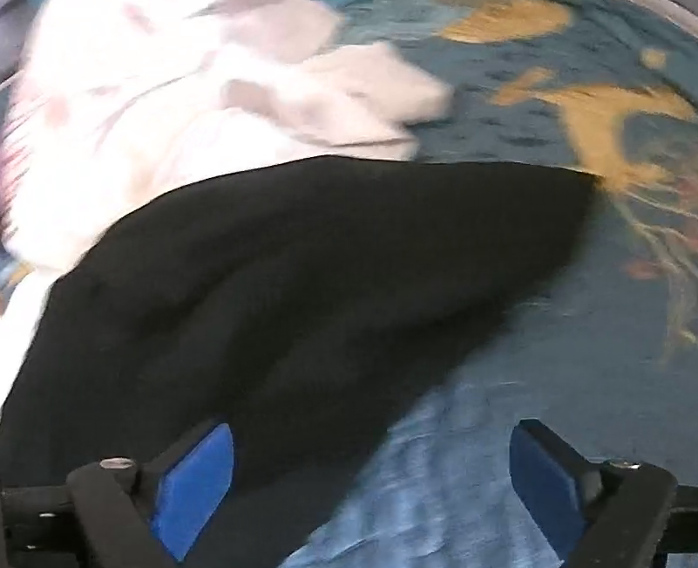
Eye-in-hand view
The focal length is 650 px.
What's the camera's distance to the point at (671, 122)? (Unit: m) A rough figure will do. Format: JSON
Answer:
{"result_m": 0.28}
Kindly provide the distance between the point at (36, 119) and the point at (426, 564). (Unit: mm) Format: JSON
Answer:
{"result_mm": 337}
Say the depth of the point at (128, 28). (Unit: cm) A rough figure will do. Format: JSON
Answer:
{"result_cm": 34}
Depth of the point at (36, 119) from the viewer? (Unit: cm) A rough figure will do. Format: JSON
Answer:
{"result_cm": 36}
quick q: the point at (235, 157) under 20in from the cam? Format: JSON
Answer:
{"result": true}
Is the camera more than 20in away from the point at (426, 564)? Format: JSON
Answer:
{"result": false}
